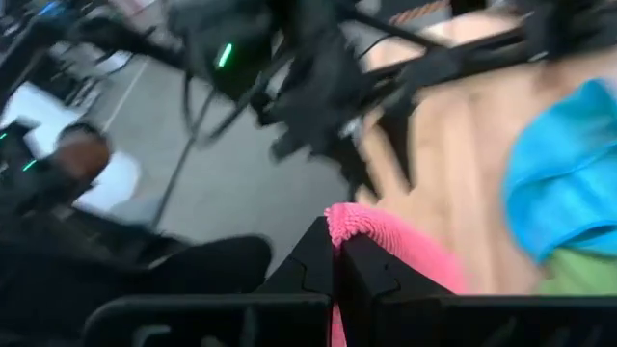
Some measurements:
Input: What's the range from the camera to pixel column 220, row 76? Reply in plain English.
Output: Around 0.241 meters.
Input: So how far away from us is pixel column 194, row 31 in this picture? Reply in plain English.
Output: The camera is 0.225 meters from pixel column 194, row 31.
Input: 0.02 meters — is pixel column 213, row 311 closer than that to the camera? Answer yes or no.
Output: no
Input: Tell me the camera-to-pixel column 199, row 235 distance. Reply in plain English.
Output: Depth: 1.943 meters.
